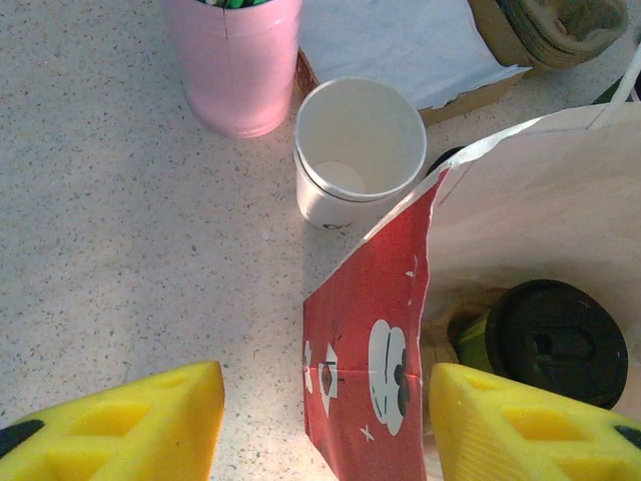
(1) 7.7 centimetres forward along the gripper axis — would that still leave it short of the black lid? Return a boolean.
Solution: True
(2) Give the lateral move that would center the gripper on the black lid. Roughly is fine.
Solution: 14 centimetres right or so.
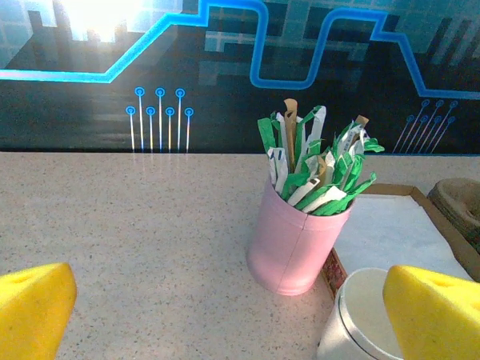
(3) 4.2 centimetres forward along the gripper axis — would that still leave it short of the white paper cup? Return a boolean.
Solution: True
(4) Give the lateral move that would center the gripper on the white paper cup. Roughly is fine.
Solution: 11 centimetres right or so.
